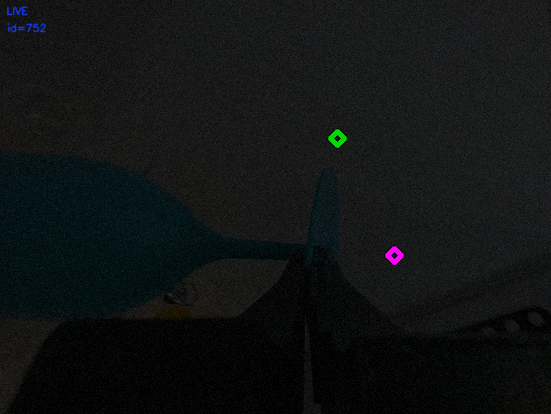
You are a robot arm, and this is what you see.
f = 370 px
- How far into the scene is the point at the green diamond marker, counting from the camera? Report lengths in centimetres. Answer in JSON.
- {"answer_cm": 76.1}
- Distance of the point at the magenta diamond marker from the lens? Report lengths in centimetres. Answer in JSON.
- {"answer_cm": 97.5}
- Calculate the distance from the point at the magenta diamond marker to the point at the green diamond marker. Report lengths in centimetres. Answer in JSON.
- {"answer_cm": 39.7}
